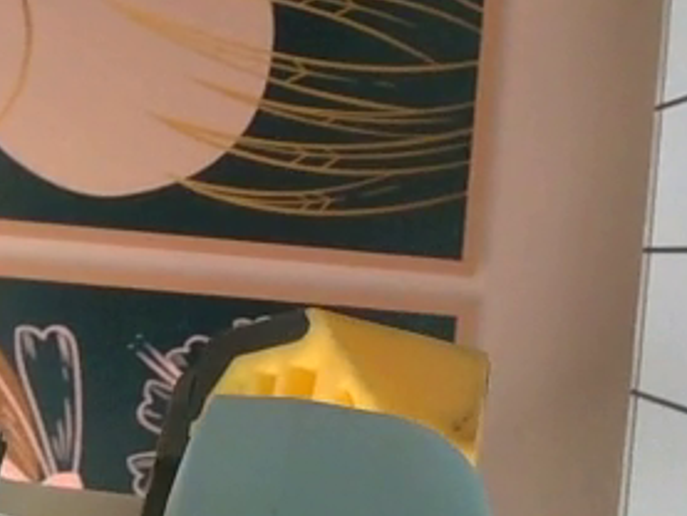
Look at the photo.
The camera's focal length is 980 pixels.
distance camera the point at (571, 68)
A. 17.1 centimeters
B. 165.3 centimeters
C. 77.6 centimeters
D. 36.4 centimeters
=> C
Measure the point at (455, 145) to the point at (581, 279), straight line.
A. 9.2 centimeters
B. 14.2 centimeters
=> B
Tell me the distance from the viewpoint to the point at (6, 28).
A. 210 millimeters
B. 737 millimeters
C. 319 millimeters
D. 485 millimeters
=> B
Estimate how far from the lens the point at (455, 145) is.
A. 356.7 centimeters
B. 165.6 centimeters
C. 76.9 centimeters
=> C
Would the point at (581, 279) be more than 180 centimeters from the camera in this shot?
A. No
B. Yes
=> A
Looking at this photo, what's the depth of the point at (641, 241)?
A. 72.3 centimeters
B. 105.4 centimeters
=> A
